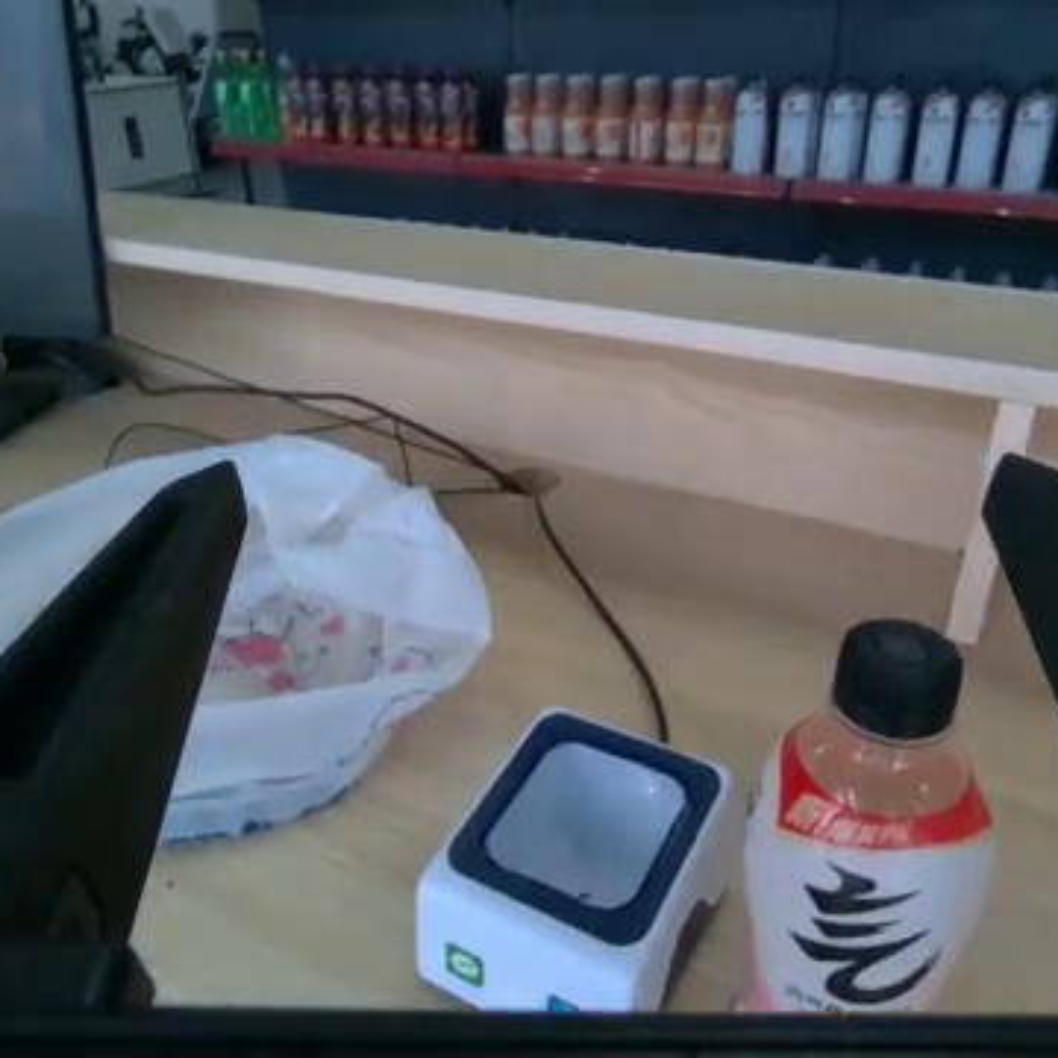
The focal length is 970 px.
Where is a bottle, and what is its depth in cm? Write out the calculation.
Location: (871, 821)
Edge pixels: (751, 814), (989, 819)
Span in the image = √((989 - 751)² + (819 - 814)²) = 238 px
True span ≈ 5.8 cm
Depth = focal length × true span / span in the image = 970 × 5.8 / 238 = 23.6 cm
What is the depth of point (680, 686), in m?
0.556
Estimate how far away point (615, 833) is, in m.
0.384
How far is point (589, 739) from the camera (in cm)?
42.3
